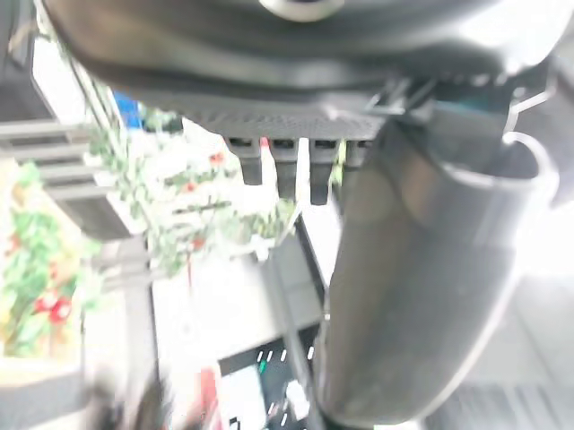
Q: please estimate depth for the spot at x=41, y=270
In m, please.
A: 0.691 m
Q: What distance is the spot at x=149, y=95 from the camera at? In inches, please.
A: 2.1 in
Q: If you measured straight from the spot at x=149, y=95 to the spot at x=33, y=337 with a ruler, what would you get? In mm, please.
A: 864 mm
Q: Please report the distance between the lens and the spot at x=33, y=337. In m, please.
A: 0.615 m
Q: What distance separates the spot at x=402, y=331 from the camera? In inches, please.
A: 2.8 in
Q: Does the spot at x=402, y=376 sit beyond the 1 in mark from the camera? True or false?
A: True
